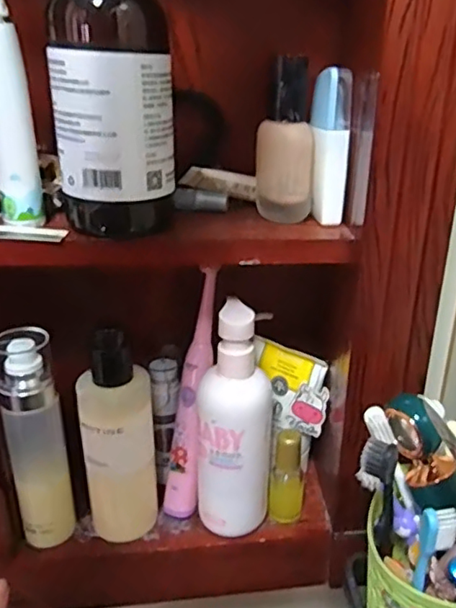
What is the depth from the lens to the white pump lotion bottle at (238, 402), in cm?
44.4
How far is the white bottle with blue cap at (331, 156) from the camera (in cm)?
39.2
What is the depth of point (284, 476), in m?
0.463
